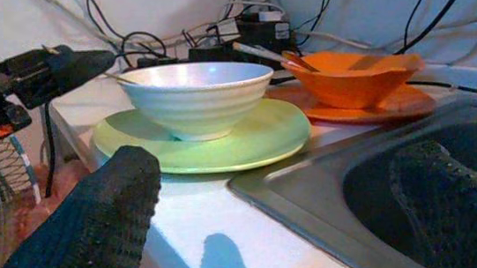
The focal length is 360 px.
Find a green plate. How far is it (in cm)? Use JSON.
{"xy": [273, 131], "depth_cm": 35.7}
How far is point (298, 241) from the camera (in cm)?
20.7
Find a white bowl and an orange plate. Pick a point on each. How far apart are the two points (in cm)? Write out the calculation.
White bowl: pixel (197, 100), depth ≈ 30.3 cm
Orange plate: pixel (407, 103), depth ≈ 45.7 cm
Gap across the image ≈ 24.4 cm
Depth gap = 45.7 − 30.3 = 15.4 cm
Straight-line distance = √(gap across the image² + depth gap²) = √(24.4² + 15.4²) = 28.9 cm
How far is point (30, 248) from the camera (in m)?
0.060
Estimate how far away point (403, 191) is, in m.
0.094
